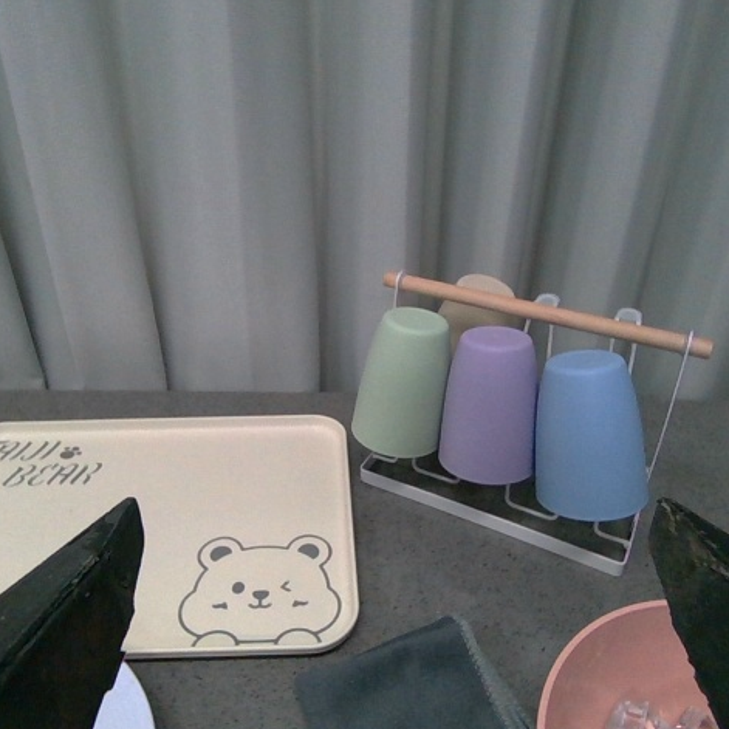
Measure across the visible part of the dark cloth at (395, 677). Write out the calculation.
True span ≈ 12.6 cm
Edge pixels: (296, 677), (500, 677)
Span in pixels = 500 - 296 = 204 px
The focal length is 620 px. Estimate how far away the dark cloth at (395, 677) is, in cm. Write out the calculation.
Depth = focal length × true span / span in pixels = 620 × 12.6 / 204 = 38.3 cm
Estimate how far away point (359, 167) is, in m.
0.589
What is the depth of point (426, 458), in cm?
56.3
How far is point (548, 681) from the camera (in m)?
0.284
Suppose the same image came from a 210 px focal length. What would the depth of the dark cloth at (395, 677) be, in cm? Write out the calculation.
Depth = focal length × true span / span in pixels = 210 × 12.6 / 204 = 13.0 cm
